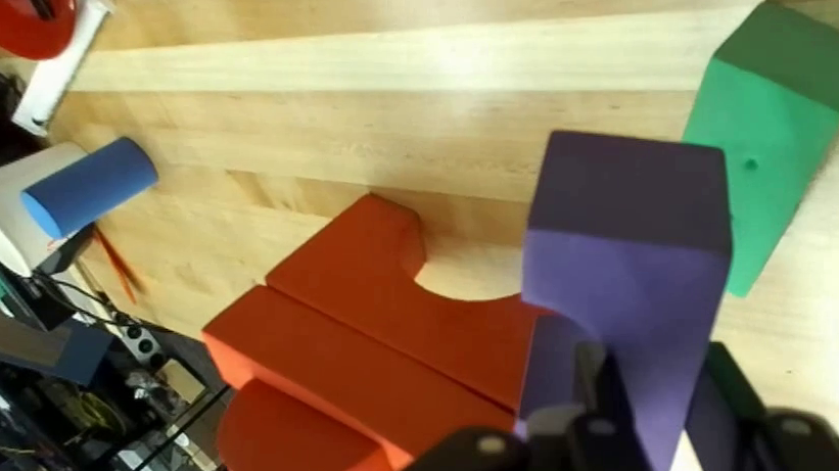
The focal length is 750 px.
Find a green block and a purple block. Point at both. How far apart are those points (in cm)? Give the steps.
Green block: pixel (772, 138), depth ≈ 19.9 cm
Purple block: pixel (627, 248), depth ≈ 13.8 cm
Gap in the image plane ≈ 5.8 cm
Depth gap = 19.9 - 13.8 = 6.1 cm
Straight-line distance = √(gap in the image plane² + depth gap²) = √(5.8² + 6.1²) = 8.4 cm
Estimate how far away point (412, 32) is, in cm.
29.7
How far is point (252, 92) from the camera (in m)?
0.385
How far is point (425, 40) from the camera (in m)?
0.296
